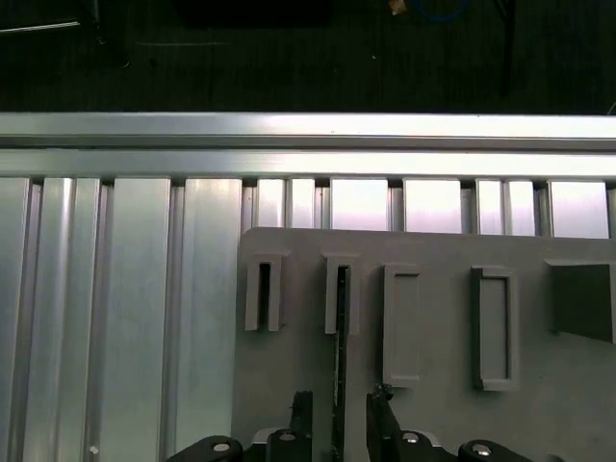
Input: Check if point (524, 59) is closer to camera than point (128, 399). (yes/no)
Output: no
Input: Check if point (238, 344) is closer to camera than point (20, 38). (yes/no)
Output: yes
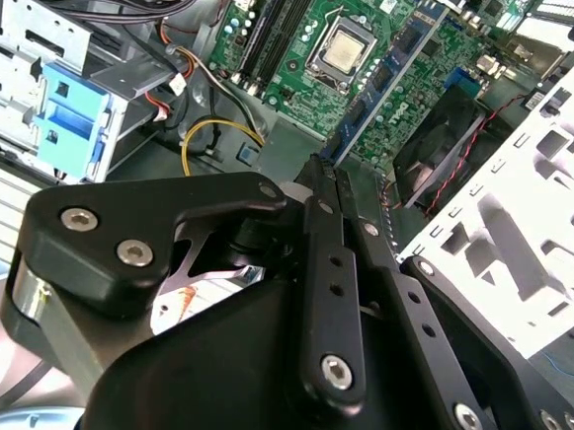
Input: Check if point (94, 160) is closer to camera than point (499, 172). (yes/no)
Output: no
Input: Check if point (503, 320) is closer to camera than point (90, 163). (yes/no)
Output: no
